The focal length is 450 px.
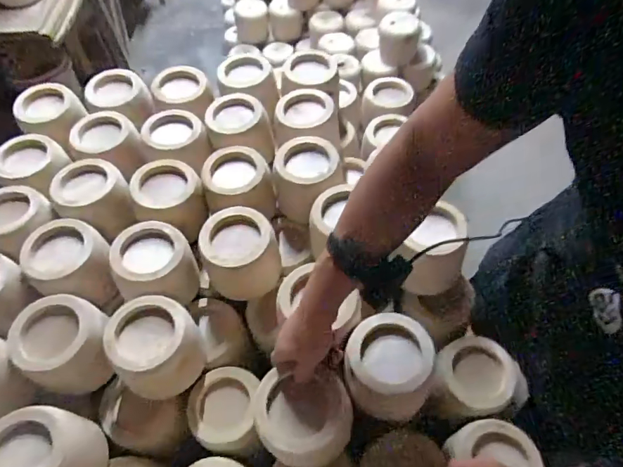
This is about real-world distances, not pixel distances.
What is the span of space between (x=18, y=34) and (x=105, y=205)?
744 mm

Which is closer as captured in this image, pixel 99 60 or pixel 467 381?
pixel 467 381

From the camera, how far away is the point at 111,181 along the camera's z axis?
2.699 feet

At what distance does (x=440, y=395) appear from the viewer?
72.1 cm

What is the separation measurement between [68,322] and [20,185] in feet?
1.018

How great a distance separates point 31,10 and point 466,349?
1.342 m

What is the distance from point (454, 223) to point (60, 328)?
64.5 centimetres

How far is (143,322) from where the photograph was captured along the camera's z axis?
695 mm

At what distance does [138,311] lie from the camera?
2.292 feet

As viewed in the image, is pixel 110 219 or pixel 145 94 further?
pixel 145 94

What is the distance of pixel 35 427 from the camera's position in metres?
0.604

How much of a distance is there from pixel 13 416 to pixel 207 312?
0.320 meters

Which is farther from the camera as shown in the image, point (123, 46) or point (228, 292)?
point (123, 46)

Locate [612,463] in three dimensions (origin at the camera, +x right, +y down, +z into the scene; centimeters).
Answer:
(29.5, 22.6, 44.6)

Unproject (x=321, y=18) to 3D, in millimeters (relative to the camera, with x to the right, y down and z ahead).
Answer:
(37, -771, 1631)

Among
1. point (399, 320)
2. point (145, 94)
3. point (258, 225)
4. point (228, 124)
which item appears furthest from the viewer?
point (145, 94)

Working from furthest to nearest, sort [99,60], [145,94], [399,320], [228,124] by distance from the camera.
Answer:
[99,60]
[145,94]
[228,124]
[399,320]

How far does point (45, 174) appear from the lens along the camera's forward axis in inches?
34.31

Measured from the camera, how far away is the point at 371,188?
1.700 ft

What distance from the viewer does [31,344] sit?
2.169 feet

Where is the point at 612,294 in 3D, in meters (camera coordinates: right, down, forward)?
(0.269, 0.054, 0.406)

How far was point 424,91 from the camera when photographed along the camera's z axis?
160.3cm

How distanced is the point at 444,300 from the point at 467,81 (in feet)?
1.618
